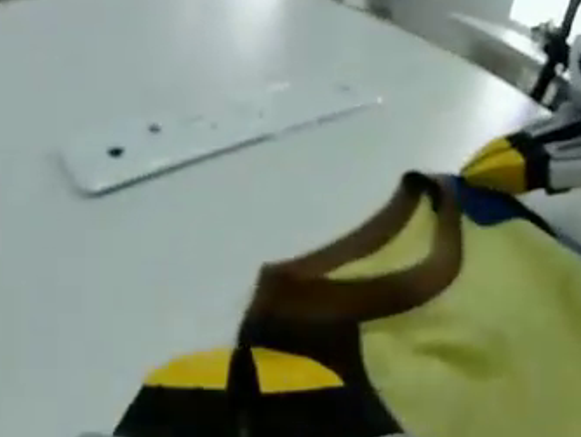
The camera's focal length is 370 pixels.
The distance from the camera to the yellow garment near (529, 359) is 0.15 m.
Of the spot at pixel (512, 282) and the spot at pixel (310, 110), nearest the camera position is the spot at pixel (512, 282).
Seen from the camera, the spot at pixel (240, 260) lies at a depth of 0.16 m.
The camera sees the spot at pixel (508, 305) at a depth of 0.17 m.
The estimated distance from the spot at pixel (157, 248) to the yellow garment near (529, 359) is 0.19 m.
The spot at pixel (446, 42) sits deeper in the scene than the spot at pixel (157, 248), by 3.80 m.
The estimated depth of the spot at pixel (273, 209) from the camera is 0.19 m.
